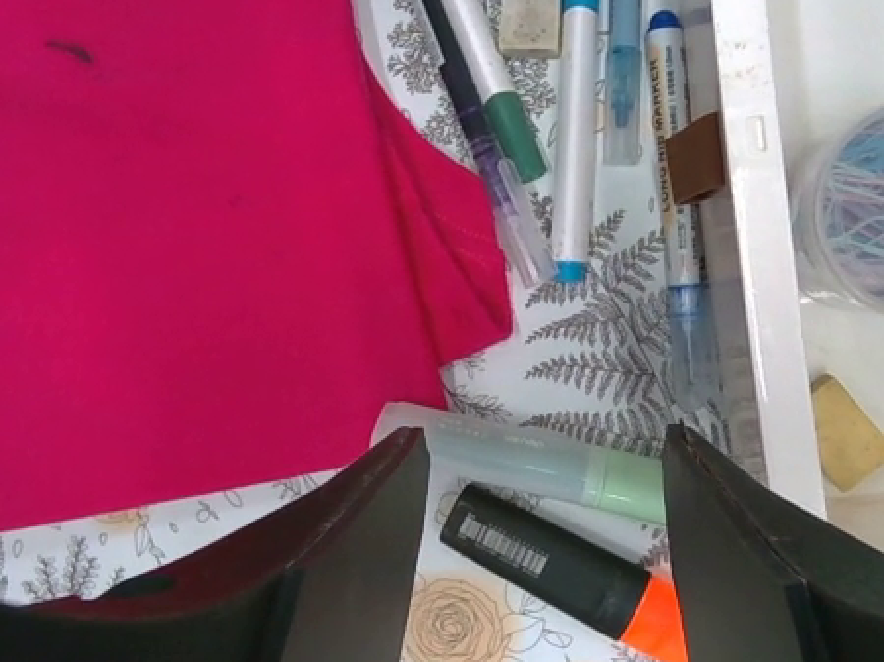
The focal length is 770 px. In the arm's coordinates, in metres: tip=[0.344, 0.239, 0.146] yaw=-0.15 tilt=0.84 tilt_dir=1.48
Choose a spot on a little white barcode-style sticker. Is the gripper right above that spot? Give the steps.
Little white barcode-style sticker: at (521, 554)
Where the gripper would land: (573, 388)
Offset right in the image ≈ -0.019 m
Offset up in the image ≈ -0.057 m
Image right, in the arm's axes = (cos(yaw), sin(yaw)) = (cos(-0.15), sin(-0.15)) = (0.989, -0.149)
Image up, in the arm's axes = (-sin(yaw), cos(yaw)) = (0.149, 0.989)
Move = offset right × image right + offset up × image up = -0.019 × (0.989, -0.149) + (-0.057) × (0.149, 0.989) = (-0.027, -0.054) m
Goal = tip + move = (0.344, 0.239) + (-0.027, -0.054) = (0.317, 0.185) m
Distance to move = √((-0.027)² + (-0.054)²) = 0.060 m
Lined up (within 0.02 m)? 0.060 ≥ 0.02, so no
